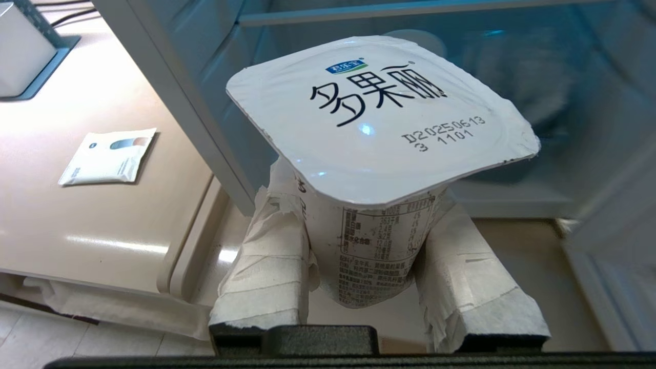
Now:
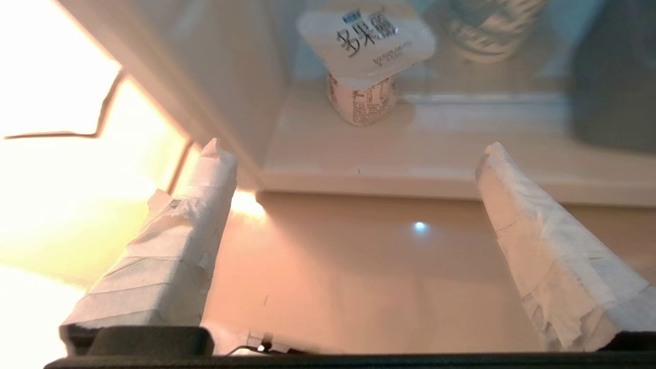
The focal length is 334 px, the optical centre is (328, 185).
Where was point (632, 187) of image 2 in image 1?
[492, 205]
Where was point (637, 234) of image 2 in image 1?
[507, 239]
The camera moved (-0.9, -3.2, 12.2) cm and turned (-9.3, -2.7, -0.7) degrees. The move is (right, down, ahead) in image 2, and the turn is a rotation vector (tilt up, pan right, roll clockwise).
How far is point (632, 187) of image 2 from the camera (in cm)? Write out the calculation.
Same point in image 1: (492, 205)
Lens distortion: small
Corrected for the turn = (492, 205) rotated by (9.3, 2.7, 0.7) degrees = (513, 153)
Shift in x = 513 - 632 = -119 px
Pixels from centre = 513 - 328 = 185 px
Depth = (focal length × move right - pixels from centre × move ahead) / shift = (334 × (-0.9) - 185 × 12.2) / (-119) = (-300.6 - 2257) / (-119) = -2557.6 / (-119) = 21.5 cm
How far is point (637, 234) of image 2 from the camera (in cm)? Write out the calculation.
Same point in image 1: (507, 239)
Lens distortion: small
Corrected for the turn = (507, 239) rotated by (9.3, 2.7, 0.7) degrees = (525, 187)
Shift in x = 525 - 637 = -112 px
Pixels from centre = 525 - 328 = 197 px
Depth = (focal length × move right - pixels from centre × move ahead) / shift = (334 × (-0.9) - 197 × 12.2) / (-112) = (-300.6 - 2403.4) / (-112) = -2704 / (-112) = 24.1 cm
